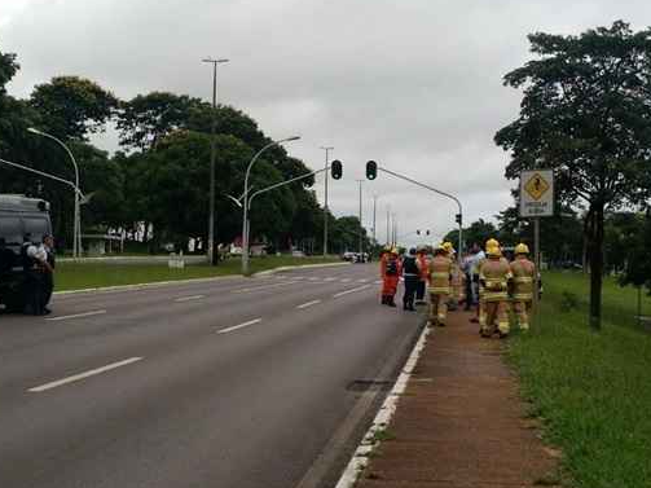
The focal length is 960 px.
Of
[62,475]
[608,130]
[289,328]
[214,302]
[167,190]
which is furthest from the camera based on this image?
[167,190]

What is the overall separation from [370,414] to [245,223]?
4452cm

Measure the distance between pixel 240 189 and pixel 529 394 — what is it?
51688 mm

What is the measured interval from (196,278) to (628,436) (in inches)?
1436

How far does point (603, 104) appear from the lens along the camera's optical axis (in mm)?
37156

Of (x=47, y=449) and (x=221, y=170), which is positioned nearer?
(x=47, y=449)

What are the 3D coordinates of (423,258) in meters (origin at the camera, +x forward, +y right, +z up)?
(27.48, 2.79, -0.41)

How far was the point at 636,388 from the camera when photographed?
10486mm

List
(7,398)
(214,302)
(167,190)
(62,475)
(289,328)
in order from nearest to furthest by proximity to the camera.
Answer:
(62,475), (7,398), (289,328), (214,302), (167,190)

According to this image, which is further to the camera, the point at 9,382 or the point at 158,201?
the point at 158,201

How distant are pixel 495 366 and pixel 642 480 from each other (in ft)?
22.6

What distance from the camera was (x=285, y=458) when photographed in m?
7.18

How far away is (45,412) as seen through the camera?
28.5 ft

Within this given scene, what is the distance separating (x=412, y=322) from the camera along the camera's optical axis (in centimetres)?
2090

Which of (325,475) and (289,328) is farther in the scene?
(289,328)

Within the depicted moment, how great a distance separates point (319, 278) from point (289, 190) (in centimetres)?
2330

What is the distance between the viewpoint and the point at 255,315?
21.8m

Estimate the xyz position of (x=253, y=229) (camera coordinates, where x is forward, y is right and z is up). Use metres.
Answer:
(63.38, -4.78, 0.94)

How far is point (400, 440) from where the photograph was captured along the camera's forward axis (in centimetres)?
776

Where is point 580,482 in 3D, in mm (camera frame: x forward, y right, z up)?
(6151, 1614, -1510)

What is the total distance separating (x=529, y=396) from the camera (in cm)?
993

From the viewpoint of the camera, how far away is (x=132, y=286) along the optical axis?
3438 cm

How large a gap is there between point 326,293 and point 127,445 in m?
26.2
